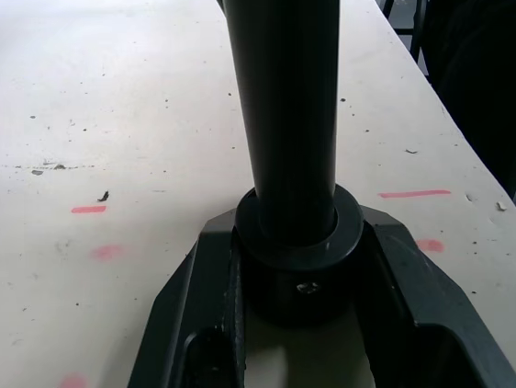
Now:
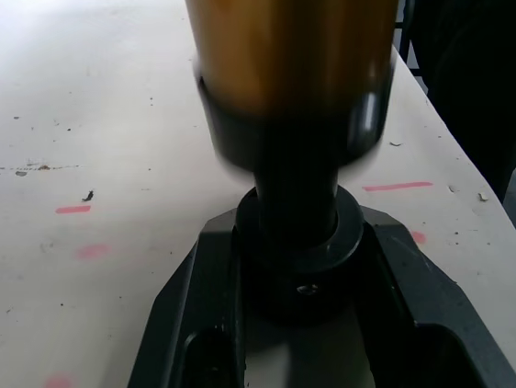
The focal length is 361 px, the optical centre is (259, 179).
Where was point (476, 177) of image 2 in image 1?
[494, 187]
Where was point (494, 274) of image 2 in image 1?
[514, 285]
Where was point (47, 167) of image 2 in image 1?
[63, 167]
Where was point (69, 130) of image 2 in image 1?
[84, 130]
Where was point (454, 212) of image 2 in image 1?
[471, 221]
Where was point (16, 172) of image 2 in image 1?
[33, 171]
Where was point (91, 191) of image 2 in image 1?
[106, 192]
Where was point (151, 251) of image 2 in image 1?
[166, 253]
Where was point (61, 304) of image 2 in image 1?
[77, 304]
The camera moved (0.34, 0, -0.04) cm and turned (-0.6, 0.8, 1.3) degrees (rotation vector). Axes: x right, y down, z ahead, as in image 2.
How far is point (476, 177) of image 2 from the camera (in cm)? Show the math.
In image 1: (494, 187)
Lens distortion: small
With the camera's turn undone = (494, 187) rotated by (0.6, -0.8, -1.3) degrees = (487, 178)
Parallax in x = 487 − 476 = 11 px
Pixels from centre = 487 − 259 = 228 px
Depth = (focal length × move right − pixels from centre × move ahead) ÷ parallax = (361 × 0.34 − 228 × (-0.04)) ÷ 11 = (122.74 − (-9.12)) ÷ 11 = 131.86 ÷ 11 = 12.0 cm
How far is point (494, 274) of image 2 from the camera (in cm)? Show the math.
In image 1: (514, 285)
Lens distortion: too large to triangulate
Estimated depth ≈ 9.5 cm
